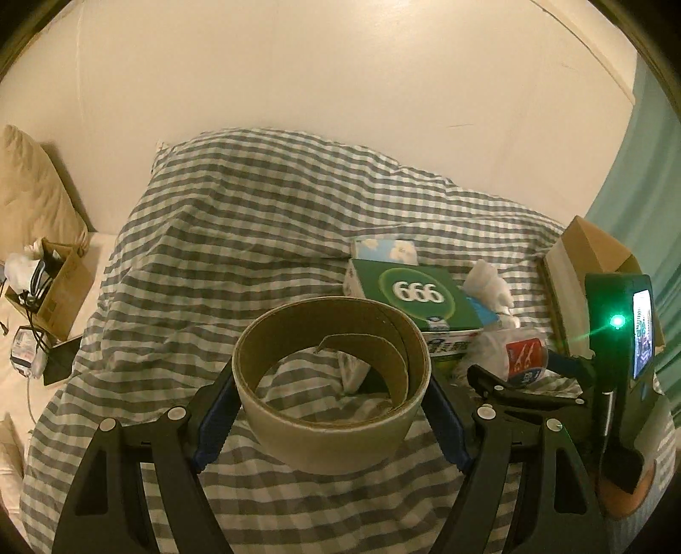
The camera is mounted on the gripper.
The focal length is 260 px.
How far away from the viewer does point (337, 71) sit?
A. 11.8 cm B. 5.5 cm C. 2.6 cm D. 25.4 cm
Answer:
D
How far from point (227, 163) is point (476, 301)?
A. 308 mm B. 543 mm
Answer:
A
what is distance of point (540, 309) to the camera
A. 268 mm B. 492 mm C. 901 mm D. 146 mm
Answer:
A
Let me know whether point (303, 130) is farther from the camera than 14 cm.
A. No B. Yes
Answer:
B
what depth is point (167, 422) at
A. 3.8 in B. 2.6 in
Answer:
B
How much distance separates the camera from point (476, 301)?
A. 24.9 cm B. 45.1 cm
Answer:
A
